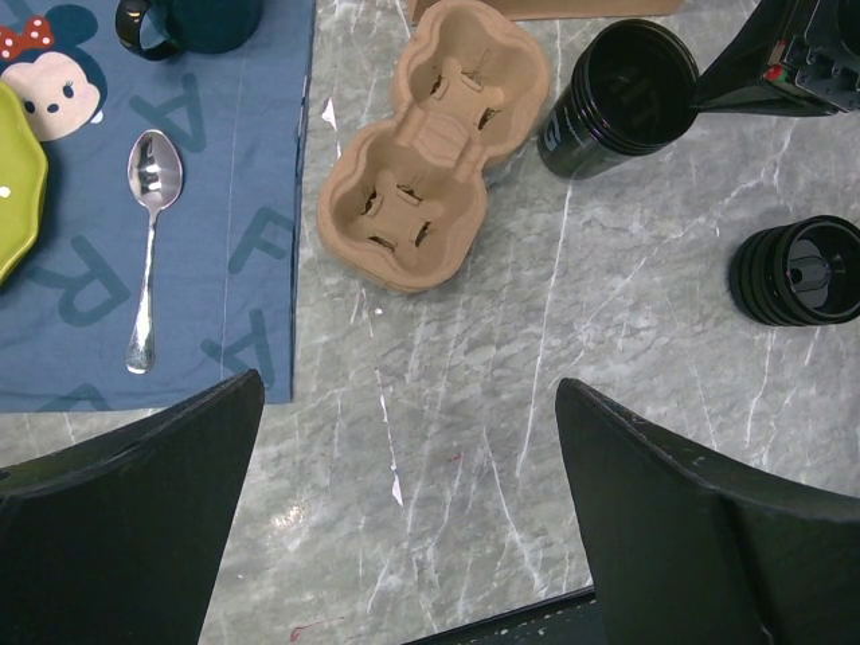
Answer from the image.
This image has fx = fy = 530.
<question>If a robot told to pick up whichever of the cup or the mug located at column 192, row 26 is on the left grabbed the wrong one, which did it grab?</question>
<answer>the cup</answer>
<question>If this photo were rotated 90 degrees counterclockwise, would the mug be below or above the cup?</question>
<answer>below</answer>
